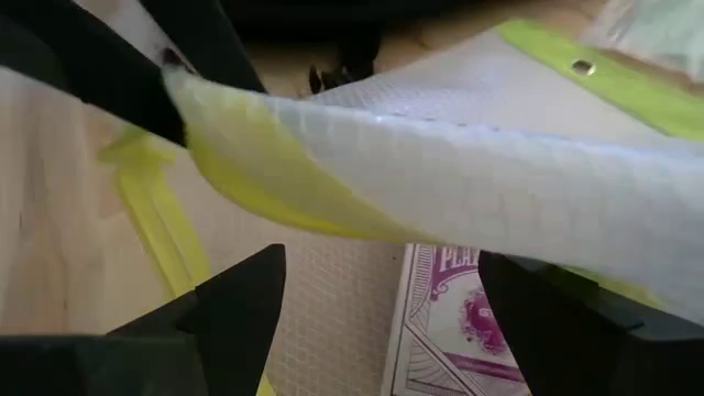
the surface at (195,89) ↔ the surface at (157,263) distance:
126mm
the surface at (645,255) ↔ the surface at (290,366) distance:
116mm
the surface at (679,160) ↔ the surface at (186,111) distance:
88mm
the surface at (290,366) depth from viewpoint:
134mm
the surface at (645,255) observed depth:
64mm
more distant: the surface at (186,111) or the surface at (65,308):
the surface at (65,308)
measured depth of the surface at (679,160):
61mm
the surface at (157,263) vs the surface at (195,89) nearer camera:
the surface at (195,89)
